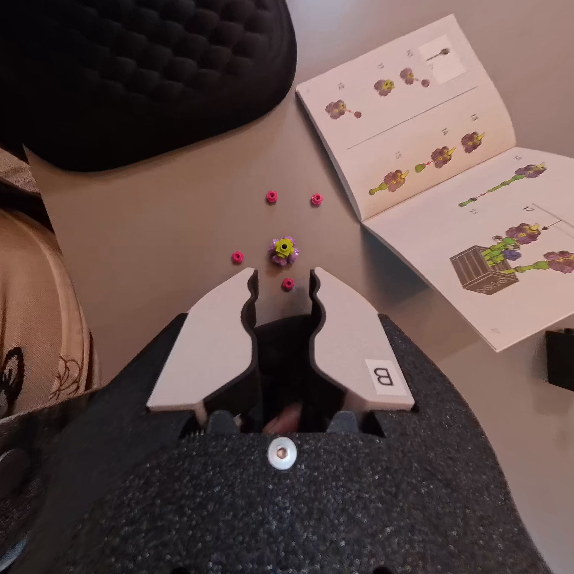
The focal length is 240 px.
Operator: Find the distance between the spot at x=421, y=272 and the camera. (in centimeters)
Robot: 12.4 centimetres.
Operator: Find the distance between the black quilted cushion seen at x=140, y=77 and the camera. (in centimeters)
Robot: 13.9 centimetres.
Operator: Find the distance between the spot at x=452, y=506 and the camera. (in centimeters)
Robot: 4.3 centimetres.
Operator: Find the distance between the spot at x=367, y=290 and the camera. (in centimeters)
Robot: 16.1 centimetres.
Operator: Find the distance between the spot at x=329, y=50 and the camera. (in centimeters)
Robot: 16.2 centimetres.
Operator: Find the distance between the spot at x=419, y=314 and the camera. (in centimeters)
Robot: 16.2 centimetres.
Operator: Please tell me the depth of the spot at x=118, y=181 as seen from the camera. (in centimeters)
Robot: 15.7 centimetres.
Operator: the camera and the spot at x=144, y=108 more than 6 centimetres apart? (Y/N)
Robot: Y.
